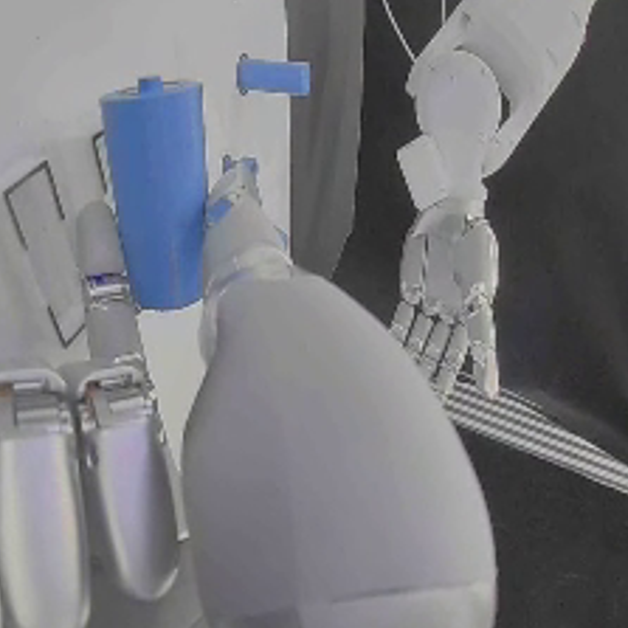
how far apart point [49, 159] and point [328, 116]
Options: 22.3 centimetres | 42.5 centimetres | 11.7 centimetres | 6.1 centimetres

42.5 centimetres

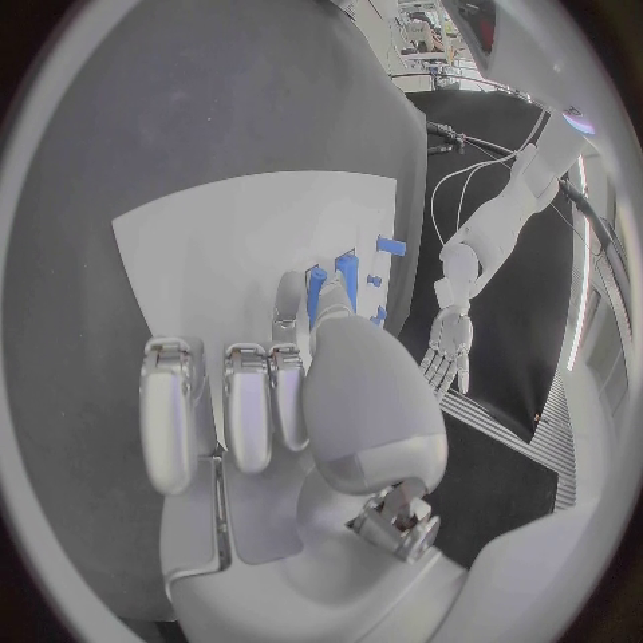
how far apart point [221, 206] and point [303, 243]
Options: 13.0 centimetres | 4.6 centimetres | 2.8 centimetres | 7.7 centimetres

7.7 centimetres

